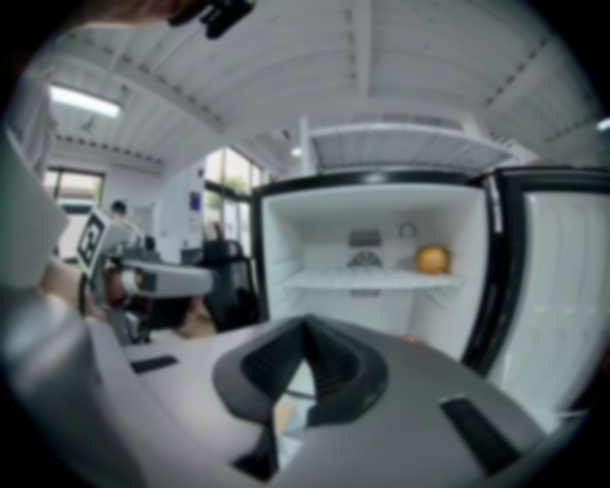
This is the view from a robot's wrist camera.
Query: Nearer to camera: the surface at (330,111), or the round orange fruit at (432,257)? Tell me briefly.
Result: Looks like the round orange fruit at (432,257).
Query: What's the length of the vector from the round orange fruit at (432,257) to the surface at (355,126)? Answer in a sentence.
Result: They're about 90.6 cm apart.
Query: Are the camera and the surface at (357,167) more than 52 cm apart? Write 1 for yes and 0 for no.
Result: 1
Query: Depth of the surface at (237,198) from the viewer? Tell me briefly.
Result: 450.3 cm or so.
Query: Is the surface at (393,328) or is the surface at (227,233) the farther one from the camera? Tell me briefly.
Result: The surface at (227,233), by depth.
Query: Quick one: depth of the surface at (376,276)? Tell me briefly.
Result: Approximately 26.8 cm.
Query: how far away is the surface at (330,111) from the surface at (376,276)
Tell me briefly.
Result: Just about 186.4 cm.
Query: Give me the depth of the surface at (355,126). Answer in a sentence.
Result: That's 71.7 cm.
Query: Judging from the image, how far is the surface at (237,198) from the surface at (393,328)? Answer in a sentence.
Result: I get 517.2 cm.
